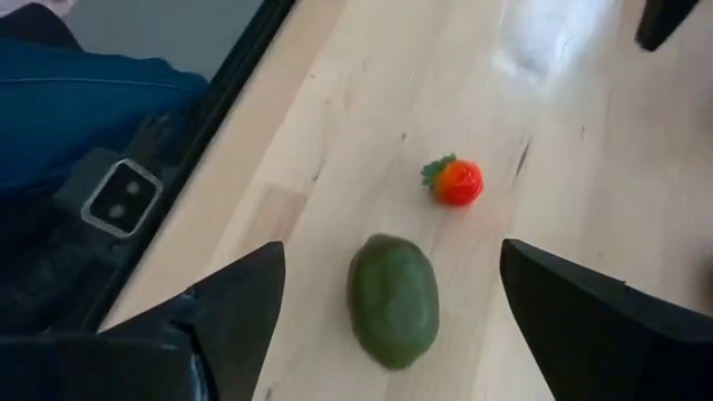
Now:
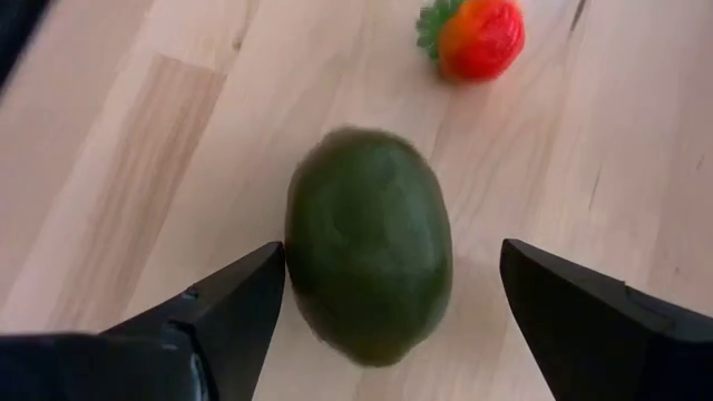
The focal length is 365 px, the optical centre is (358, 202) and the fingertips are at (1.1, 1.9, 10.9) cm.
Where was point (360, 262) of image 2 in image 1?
[389, 310]
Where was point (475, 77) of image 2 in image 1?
[455, 204]
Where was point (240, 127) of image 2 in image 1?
[315, 228]
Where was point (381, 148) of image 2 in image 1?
[400, 248]
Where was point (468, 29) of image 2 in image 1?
[450, 179]
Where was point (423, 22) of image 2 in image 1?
[425, 172]
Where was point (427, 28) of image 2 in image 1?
[427, 175]
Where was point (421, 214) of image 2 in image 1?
[422, 286]
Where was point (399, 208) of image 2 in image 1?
[409, 282]
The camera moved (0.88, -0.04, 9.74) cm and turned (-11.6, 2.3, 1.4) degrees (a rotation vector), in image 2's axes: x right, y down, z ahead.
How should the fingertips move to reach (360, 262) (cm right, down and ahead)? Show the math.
Match in image 1: (389, 310)
Lens distortion: small
Without the rotation = (389, 310) rotated by (11.6, -2.3, -1.4) degrees = (375, 232)
Disparity in y = 232 - 262 = -30 px
Pixels from centre = 232 - 202 = 30 px
Depth = (focal length * move down - pixels from centre * move ahead) / disparity = (365 * (-0.04) - 30 * 9.74) / (-30) = (-14.6 - 292.2) / (-30) = -306.8 / (-30) = 10.2 cm
Right of the camera = (x - centre x) * depth / focal length = (360 - 358) * 10.2 / 365 = 0.1 cm
Down from the camera = (y - centre y) * depth / focal length = (262 - 202) * 10.2 / 365 = 1.7 cm
Offset = (right, down, depth) - fingertips = (0.1, 1.7, 10.2) - (1.1, 1.9, 10.9) = (-1.0, -0.2, -0.7) cm
Between the fingers? yes
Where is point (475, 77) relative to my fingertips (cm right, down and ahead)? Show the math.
Match in image 1: (455, 204)
Lens distortion: small
Without the rotation = (455, 204) rotated by (11.6, -2.3, -1.4) degrees = (440, 127)
Disparity in y = 127 - 77 = 50 px
Pixels from centre = 127 - 202 = -75 px
Depth = (focal length * move down - pixels from centre * move ahead) / disparity = (365 * (-0.04) - (-75) * 9.74) / 50 = (-14.6 - (-730.5)) / 50 = 715.9 / 50 = 14.3 cm
Right of the camera = (x - centre x) * depth / focal length = (475 - 358) * 14.3 / 365 = 4.6 cm
Down from the camera = (y - centre y) * depth / focal length = (77 - 202) * 14.3 / 365 = -4.9 cm
Offset = (right, down, depth) - fingertips = (4.6, -4.9, 14.3) - (1.1, 1.9, 10.9) = (3.5, -6.8, 3.4) cm
Between the fingers? no
